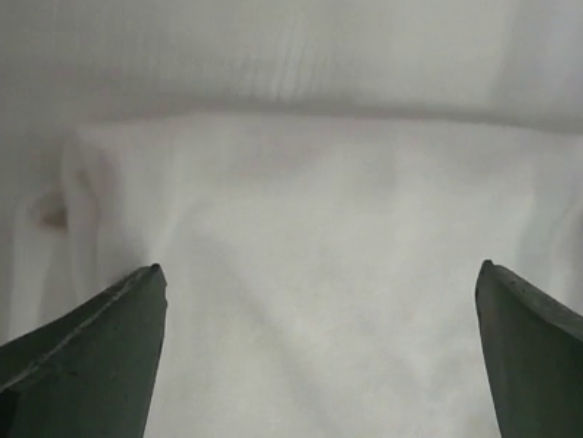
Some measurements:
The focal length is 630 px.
Q1. ok so the surface at (417, 408) and the surface at (492, 319), which one is further away from the camera in this shot
A1. The surface at (417, 408).

Q2. What is the true 3D distance from the surface at (492, 319) to the surface at (343, 258), in inches?
A2. 2.7 in.

Q3. Work out how much farther the surface at (298, 435) lies from the camera than the surface at (212, 224) does. Answer in inches.
A3. 1.2 in.

Q4. The surface at (243, 32) — depth, in inches?
A4. 6.8 in.

